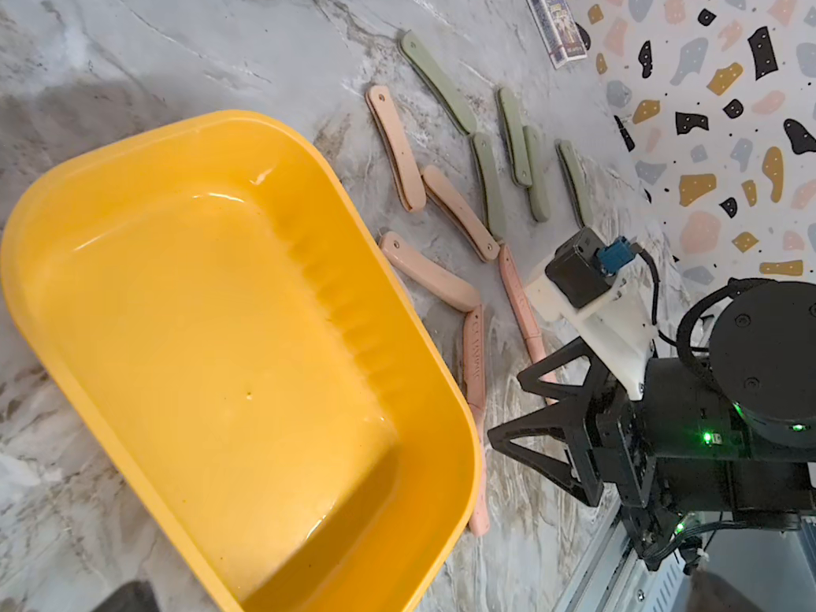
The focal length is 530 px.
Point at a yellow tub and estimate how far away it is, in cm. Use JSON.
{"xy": [212, 309], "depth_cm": 29.2}
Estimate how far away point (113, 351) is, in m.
0.256
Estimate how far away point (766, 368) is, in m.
0.224
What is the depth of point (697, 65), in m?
0.681
